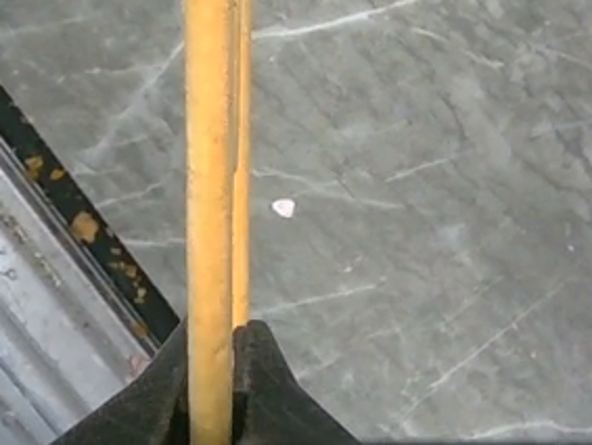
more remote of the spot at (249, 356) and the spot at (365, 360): The spot at (365, 360)
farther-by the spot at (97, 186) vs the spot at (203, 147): 29.8 cm
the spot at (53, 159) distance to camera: 39.6 cm
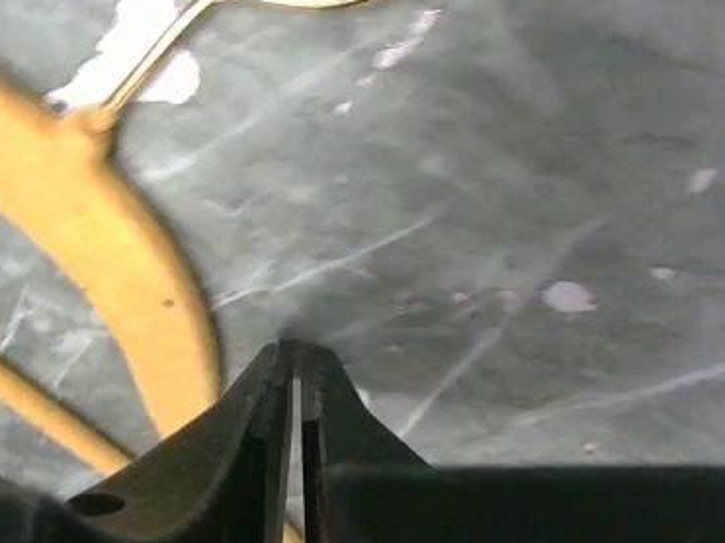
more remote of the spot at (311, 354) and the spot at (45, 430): The spot at (45, 430)
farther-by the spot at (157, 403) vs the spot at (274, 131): 4.2 cm
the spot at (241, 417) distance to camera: 10.4 cm
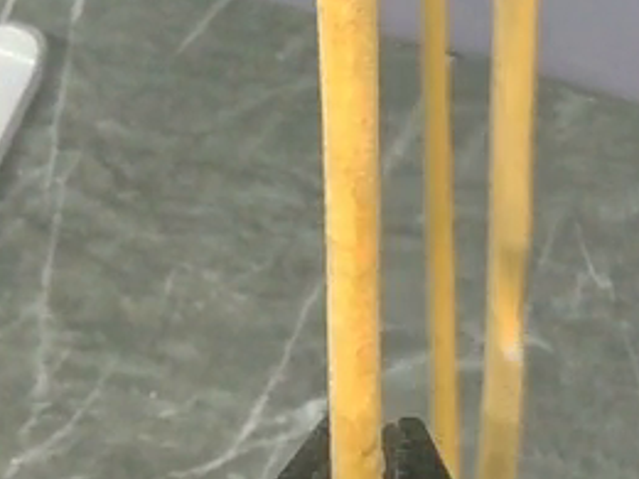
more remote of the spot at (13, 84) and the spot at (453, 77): The spot at (453, 77)
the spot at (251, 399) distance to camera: 52.2 cm
